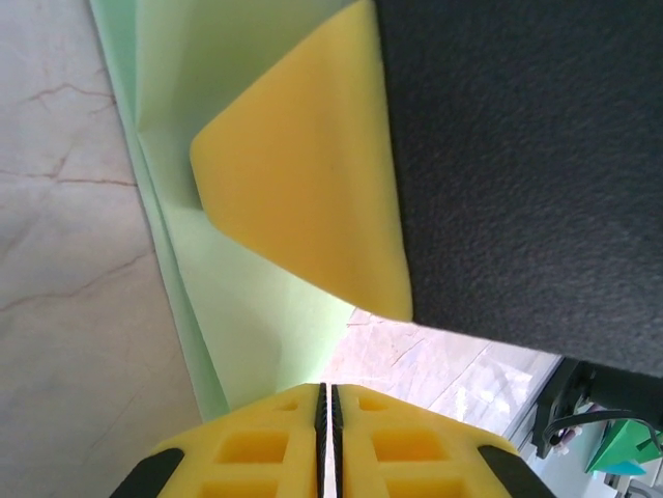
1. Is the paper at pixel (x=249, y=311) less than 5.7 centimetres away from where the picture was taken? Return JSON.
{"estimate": false}
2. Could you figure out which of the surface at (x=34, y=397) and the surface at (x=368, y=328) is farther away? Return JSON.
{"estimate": "surface at (x=368, y=328)"}
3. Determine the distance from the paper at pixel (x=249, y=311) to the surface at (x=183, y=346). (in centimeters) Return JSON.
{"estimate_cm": 1.5}
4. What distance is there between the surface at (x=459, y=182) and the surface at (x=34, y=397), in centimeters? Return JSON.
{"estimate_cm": 6.8}
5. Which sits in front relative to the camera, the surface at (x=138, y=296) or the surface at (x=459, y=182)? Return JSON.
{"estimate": "surface at (x=459, y=182)"}
